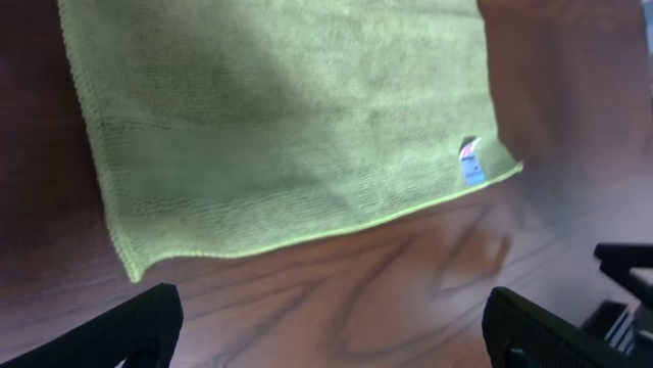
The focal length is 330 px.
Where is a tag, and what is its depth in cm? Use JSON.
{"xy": [472, 172], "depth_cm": 27.2}
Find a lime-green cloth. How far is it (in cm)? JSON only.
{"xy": [284, 111], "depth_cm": 17.8}
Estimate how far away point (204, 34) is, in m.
0.16
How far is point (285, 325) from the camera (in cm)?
17.9
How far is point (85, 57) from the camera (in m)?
0.12
